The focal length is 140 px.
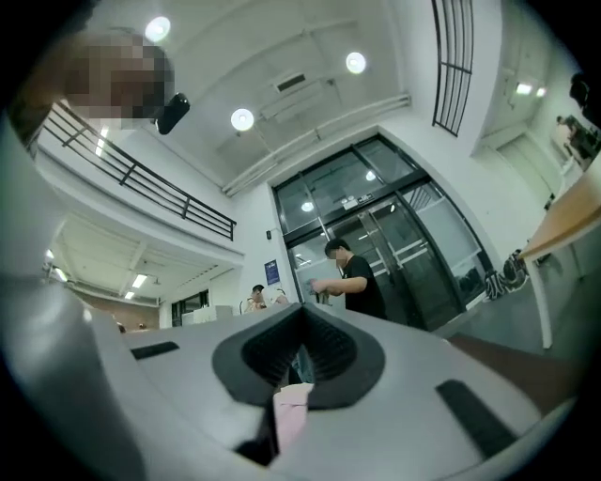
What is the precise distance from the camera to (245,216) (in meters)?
3.596

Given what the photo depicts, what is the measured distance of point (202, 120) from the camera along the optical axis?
8.251 feet

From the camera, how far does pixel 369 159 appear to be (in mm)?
3097

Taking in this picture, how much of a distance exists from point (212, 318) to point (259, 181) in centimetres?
364.3

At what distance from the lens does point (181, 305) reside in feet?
13.490

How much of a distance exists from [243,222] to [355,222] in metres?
2.725

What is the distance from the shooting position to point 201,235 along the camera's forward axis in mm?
2233

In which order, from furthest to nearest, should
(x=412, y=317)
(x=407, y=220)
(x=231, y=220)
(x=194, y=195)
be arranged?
(x=231, y=220), (x=194, y=195), (x=407, y=220), (x=412, y=317)

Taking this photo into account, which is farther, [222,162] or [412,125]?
[222,162]

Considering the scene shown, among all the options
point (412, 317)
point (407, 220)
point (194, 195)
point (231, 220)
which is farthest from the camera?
point (231, 220)

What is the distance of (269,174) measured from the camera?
149.41 inches

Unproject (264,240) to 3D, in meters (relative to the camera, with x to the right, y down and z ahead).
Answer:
(-0.831, 0.118, 3.013)

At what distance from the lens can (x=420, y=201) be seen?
2275mm

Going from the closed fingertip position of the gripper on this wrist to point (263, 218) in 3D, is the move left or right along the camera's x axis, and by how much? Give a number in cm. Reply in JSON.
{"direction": "left", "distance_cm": 92.4}

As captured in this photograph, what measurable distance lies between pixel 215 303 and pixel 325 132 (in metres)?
5.169

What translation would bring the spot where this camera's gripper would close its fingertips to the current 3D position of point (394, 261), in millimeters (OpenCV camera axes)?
(1545, 384, 1997)

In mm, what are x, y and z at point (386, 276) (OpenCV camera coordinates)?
(1373, 675, 2080)

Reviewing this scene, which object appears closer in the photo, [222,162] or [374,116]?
[374,116]

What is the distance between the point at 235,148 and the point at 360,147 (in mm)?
3576

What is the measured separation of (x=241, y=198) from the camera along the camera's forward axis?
13.106 feet

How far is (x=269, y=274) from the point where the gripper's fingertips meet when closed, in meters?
2.730

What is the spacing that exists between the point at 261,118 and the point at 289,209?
8.149 feet

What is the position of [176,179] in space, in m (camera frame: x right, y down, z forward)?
(-2.751, -1.210, 2.356)

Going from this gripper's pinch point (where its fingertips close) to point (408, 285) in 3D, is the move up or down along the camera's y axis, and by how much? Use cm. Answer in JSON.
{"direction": "down", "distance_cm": 73.9}

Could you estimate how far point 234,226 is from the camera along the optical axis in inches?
142.70

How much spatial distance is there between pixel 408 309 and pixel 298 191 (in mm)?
3478

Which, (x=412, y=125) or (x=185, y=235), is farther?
(x=412, y=125)
